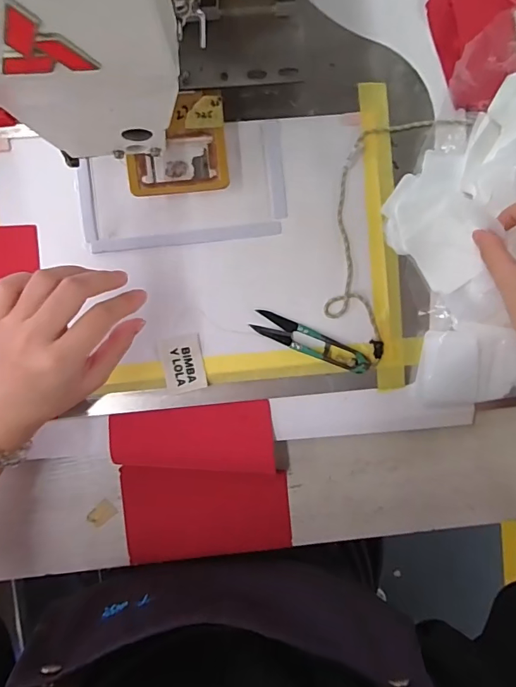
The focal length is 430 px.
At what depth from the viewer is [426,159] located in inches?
14.54

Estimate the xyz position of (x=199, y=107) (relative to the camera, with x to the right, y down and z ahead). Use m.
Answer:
(-0.046, -0.188, 0.343)

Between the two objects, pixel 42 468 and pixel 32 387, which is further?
pixel 42 468

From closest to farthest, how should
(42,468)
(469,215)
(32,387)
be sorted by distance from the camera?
(32,387), (469,215), (42,468)

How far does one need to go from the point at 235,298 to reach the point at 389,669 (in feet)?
0.911

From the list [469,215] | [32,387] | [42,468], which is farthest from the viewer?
[42,468]

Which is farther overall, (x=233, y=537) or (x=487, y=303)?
(x=233, y=537)

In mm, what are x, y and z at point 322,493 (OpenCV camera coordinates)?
(61, 142, 407)

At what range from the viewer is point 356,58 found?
363 millimetres

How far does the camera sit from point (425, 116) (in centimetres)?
37.5

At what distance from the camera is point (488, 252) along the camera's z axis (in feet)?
1.101

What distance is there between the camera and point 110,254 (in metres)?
0.368

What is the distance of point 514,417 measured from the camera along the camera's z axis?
1.338 feet

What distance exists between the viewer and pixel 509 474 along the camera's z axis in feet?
1.344

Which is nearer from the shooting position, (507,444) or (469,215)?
(469,215)

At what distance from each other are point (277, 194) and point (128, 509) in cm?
31.7

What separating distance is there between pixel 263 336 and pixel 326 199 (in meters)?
0.130

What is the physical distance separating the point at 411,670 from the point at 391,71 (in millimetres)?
439

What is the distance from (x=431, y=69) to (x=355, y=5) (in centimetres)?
8.6

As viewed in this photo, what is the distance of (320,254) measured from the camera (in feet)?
1.234

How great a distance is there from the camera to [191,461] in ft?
1.257

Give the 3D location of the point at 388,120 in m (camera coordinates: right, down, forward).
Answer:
(0.113, -0.192, 0.372)

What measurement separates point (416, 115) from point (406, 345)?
7.90 inches
